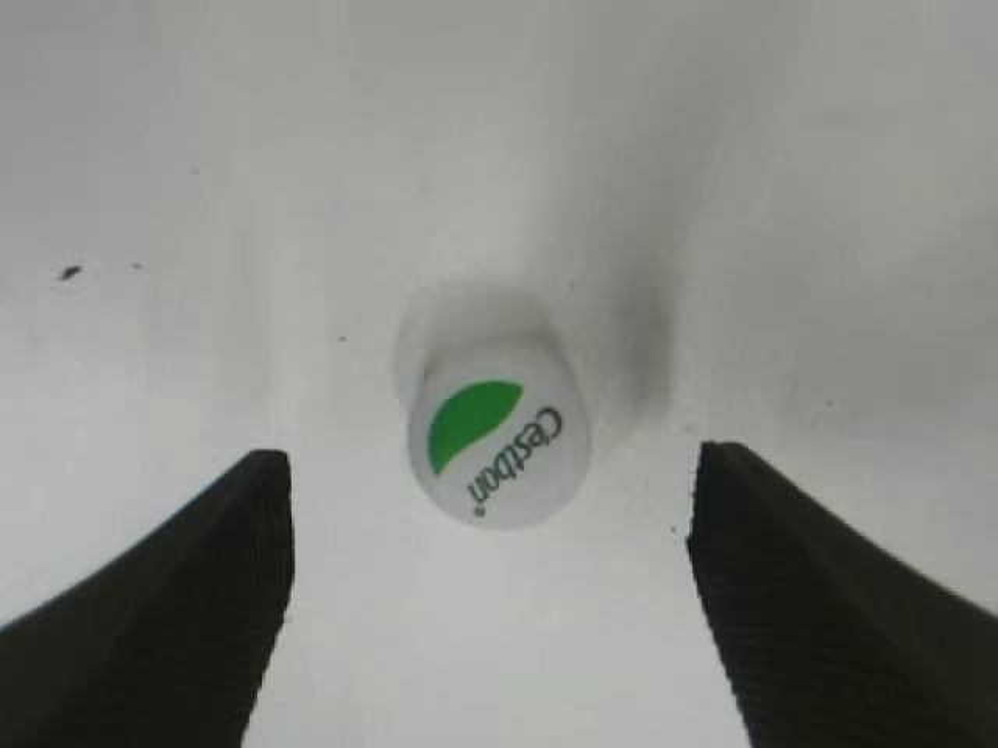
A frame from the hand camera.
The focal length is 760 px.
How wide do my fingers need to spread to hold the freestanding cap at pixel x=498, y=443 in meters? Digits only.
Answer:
0.030
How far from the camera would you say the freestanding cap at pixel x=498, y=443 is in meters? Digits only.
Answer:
0.122
